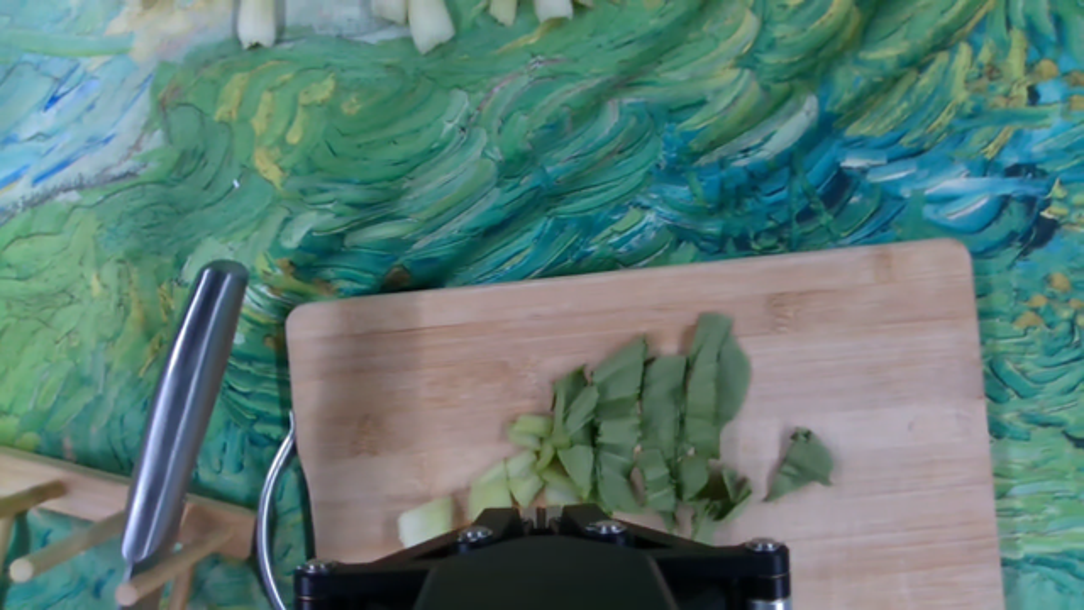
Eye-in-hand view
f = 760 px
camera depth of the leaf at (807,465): 37 centimetres
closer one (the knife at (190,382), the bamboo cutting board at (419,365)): the knife
